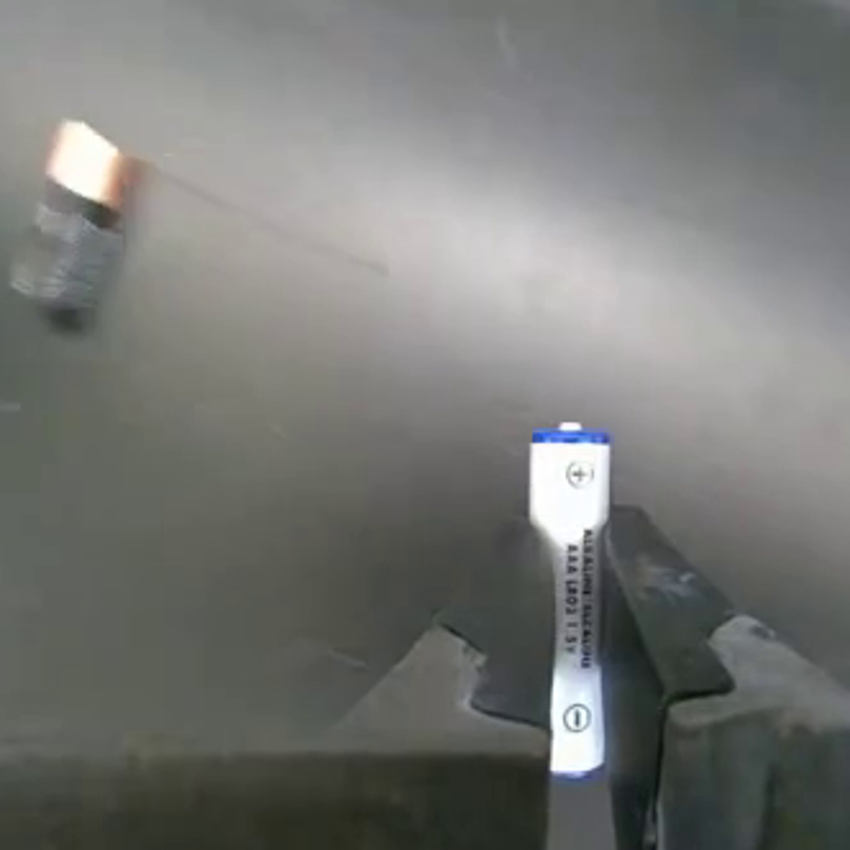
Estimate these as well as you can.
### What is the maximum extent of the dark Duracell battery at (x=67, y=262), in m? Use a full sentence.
The length of the dark Duracell battery at (x=67, y=262) is about 0.043 meters.

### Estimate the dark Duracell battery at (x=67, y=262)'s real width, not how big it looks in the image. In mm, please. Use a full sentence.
To fit around the dark Duracell battery at (x=67, y=262), the fingers should spread 22 millimeters.

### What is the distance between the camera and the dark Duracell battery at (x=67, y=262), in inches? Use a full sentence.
The camera sees the dark Duracell battery at (x=67, y=262) at a depth of 7.5 inches.

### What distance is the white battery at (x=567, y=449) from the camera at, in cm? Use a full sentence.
The camera sees the white battery at (x=567, y=449) at a depth of 10.3 centimeters.

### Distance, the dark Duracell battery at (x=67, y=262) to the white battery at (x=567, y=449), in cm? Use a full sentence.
From the dark Duracell battery at (x=67, y=262) to the white battery at (x=567, y=449) it is 14.2 centimeters.

